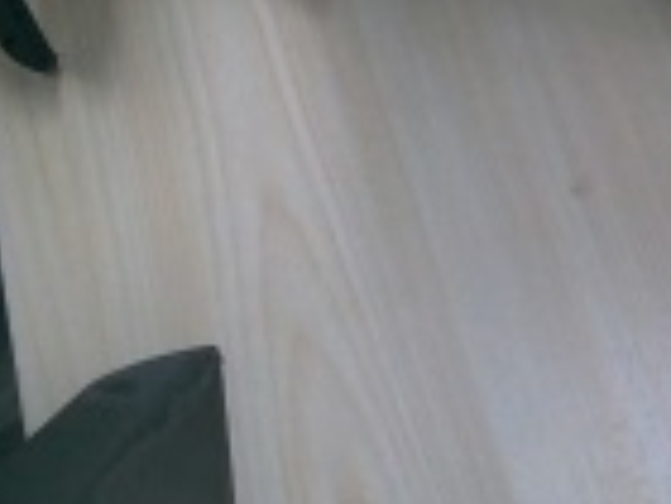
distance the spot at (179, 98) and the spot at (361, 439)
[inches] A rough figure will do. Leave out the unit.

5

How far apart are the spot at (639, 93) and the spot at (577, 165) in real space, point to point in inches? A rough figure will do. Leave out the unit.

1

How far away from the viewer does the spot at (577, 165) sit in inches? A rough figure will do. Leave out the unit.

11

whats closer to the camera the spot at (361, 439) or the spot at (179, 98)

spot at (361, 439)

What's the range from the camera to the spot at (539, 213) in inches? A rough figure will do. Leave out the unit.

11

